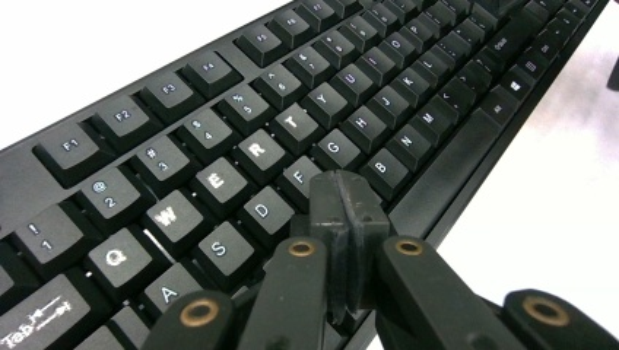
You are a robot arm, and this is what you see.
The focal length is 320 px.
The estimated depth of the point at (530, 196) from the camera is 16 centimetres.
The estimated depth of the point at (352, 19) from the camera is 16 centimetres.
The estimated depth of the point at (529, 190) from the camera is 16 centimetres.
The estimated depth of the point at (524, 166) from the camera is 17 centimetres.
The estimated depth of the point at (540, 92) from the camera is 18 centimetres.
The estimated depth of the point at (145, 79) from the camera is 12 centimetres.
